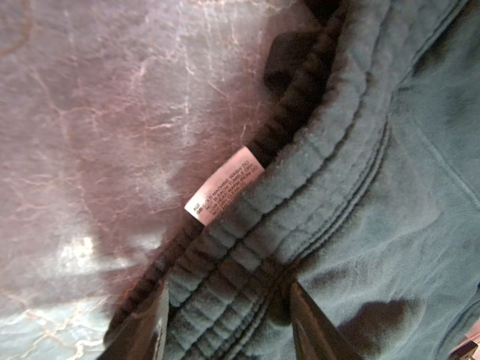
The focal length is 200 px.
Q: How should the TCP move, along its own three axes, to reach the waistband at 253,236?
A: 1.2 centimeters to the right / 2.8 centimeters up / 0.5 centimeters forward
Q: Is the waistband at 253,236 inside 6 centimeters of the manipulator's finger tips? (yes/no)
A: yes
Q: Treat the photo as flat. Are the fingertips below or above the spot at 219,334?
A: above
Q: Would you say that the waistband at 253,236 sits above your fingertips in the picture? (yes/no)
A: yes
